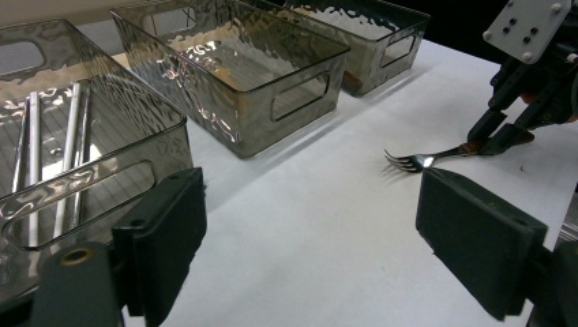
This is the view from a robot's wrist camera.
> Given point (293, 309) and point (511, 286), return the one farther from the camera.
point (293, 309)
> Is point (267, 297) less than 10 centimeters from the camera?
no
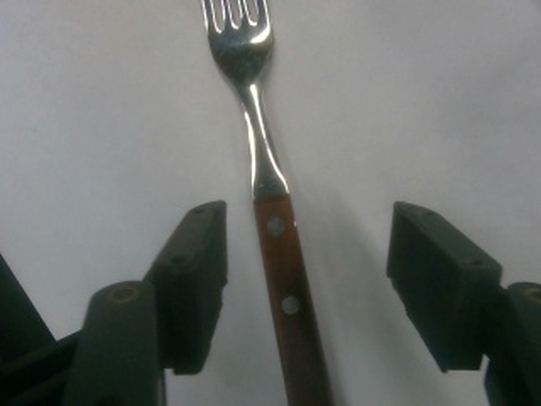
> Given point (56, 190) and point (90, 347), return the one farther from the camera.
point (56, 190)
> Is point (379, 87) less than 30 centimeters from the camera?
yes
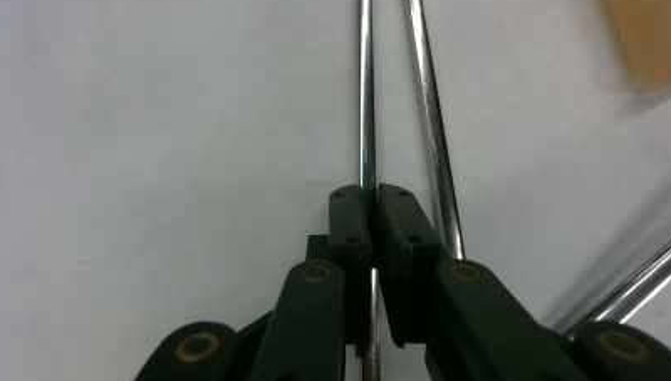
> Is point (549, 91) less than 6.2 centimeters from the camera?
no
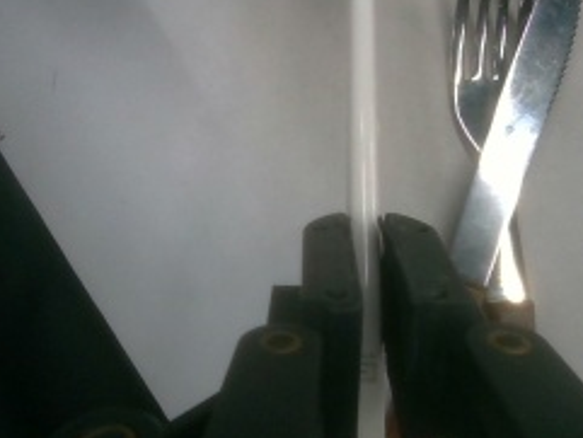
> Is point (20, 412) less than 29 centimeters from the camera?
yes
